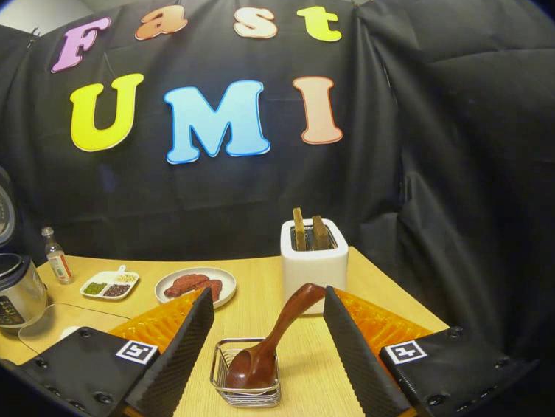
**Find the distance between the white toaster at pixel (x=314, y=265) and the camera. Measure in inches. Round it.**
Approx. 15in.

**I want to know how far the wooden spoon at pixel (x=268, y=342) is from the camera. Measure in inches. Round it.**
Approx. 9in.

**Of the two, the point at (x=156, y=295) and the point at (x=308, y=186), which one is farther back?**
The point at (x=308, y=186).

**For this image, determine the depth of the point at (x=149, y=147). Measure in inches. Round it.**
Approx. 27in.

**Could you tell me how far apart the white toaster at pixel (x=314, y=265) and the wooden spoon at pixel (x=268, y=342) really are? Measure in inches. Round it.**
Approx. 7in.

